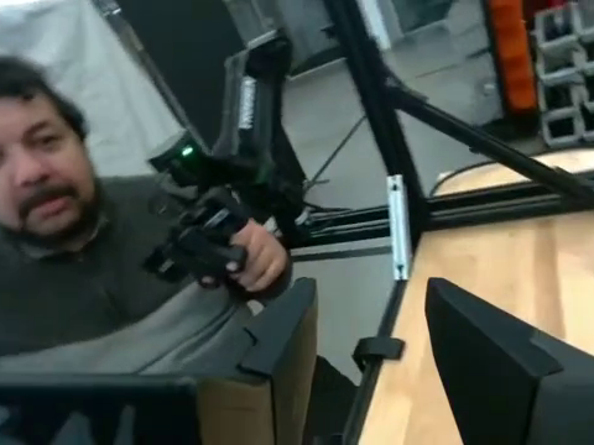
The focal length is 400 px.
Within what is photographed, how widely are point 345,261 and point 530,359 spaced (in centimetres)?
59.5

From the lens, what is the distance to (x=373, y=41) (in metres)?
0.504

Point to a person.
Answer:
(71,247)

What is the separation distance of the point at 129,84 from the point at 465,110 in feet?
6.552

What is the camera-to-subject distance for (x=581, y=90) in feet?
5.516

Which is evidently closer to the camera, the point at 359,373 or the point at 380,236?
the point at 359,373

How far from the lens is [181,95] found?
2.462m

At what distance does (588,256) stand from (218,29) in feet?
8.661

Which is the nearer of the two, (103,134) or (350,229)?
(350,229)

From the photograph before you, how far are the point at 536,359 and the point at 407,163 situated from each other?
0.543 m

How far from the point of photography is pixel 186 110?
2.485 meters

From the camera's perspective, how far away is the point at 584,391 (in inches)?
1.79

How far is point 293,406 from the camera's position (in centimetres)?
7.5

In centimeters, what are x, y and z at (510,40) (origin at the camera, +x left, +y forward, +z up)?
(-114.2, 205.8, 97.8)

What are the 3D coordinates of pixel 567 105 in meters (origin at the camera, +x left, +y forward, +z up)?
(-1.252, 1.758, 0.543)

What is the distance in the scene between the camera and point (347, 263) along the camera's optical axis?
64.3 cm

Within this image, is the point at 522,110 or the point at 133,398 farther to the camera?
the point at 522,110

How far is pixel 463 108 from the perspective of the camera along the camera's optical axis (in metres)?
2.506
